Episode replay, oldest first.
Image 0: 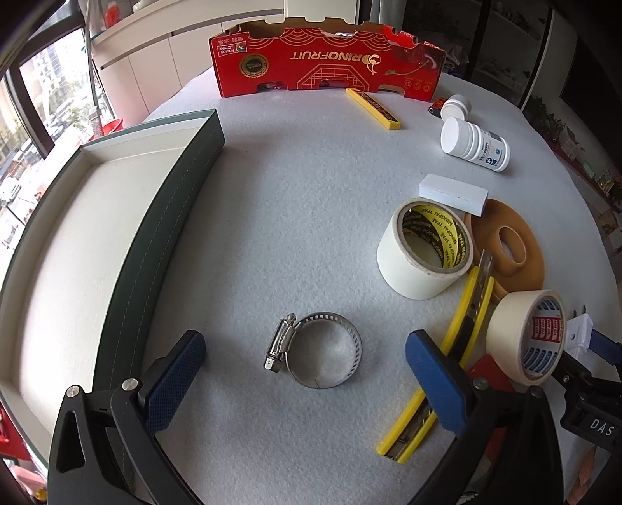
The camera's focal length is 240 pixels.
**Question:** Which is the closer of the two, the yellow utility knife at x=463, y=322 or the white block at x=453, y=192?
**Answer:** The yellow utility knife.

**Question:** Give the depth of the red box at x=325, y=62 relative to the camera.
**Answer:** About 8.0 inches.

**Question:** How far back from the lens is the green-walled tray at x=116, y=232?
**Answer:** About 5.4 inches.

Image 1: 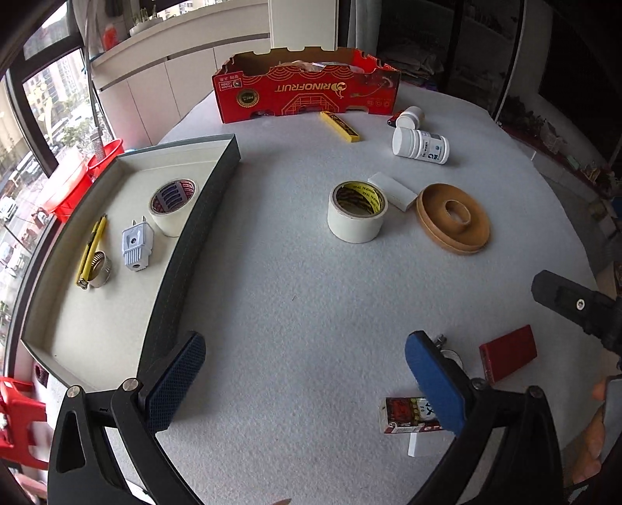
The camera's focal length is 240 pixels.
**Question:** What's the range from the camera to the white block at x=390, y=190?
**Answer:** About 8.3 inches.

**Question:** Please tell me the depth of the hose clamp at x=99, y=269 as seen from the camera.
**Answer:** About 6.4 inches.

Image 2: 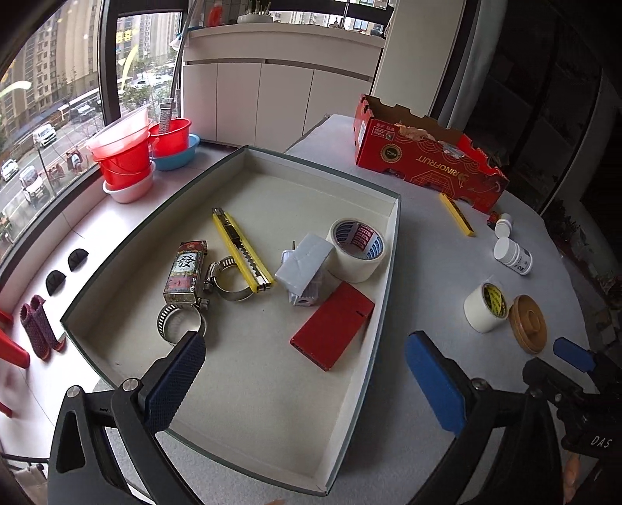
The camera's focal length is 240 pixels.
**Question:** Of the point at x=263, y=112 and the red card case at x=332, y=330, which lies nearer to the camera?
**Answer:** The red card case at x=332, y=330.

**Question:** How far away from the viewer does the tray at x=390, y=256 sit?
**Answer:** About 7.3 inches.

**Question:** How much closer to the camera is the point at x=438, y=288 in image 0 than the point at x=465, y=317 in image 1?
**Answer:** 2.0 inches.

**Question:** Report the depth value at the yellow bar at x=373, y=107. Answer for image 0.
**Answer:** About 7.9 inches.

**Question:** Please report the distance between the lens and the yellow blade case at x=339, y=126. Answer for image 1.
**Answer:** About 11.2 inches.

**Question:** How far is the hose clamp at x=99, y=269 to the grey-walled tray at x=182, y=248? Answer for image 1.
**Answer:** About 4.2 inches.

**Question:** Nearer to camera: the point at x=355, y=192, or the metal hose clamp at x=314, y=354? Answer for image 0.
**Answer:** The metal hose clamp at x=314, y=354.

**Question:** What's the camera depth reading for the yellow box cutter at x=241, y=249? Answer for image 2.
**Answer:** About 7.1 inches.

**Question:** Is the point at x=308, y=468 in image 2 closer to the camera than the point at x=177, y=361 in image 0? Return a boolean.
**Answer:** False

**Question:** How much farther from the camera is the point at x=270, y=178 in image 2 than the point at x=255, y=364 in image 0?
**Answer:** 7.1 inches.

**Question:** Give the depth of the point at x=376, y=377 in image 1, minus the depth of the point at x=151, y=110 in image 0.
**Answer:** -31.9 inches.

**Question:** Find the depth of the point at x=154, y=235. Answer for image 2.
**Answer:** About 7.2 inches.

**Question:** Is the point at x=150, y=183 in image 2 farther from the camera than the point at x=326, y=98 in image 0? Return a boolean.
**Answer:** True

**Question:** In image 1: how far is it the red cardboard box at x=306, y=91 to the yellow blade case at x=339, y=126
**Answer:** About 3.3 inches.

